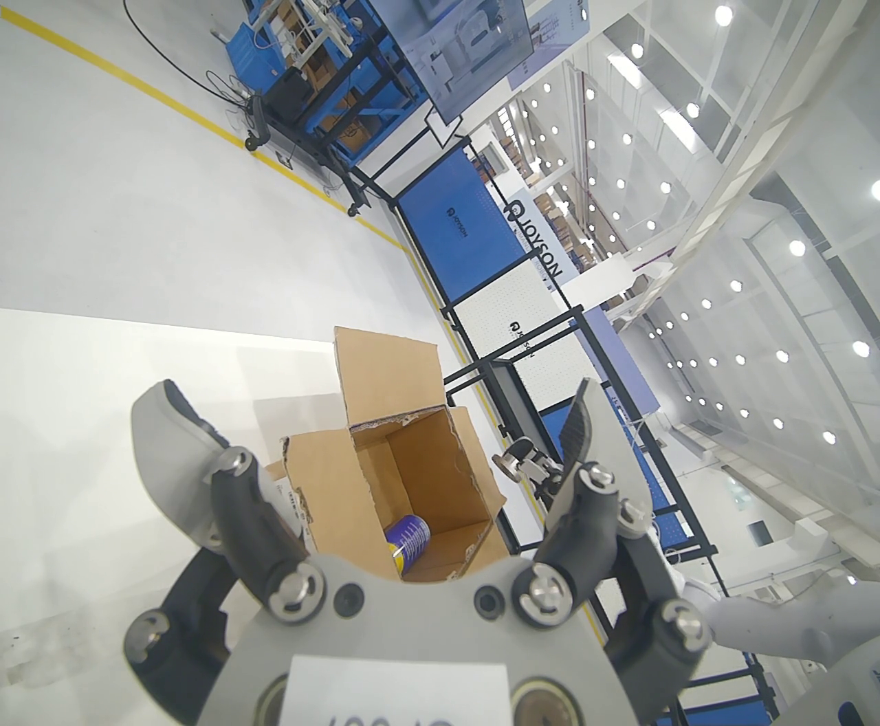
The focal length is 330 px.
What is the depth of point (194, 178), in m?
1.482
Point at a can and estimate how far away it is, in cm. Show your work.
Position in the image: (408, 537)
Endpoints: (389, 527), (420, 554)
Size in pixels = sqrt((420 - 389)^2 + (554 - 527)^2) = 41 px
Real size ≈ 6.6 cm
Depth = focal length * real size / size in pixels = 330 * 6.6 / 41 = 53.1 cm
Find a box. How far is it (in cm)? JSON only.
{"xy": [408, 452], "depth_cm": 67.4}
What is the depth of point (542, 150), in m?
5.059
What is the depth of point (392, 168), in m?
3.518
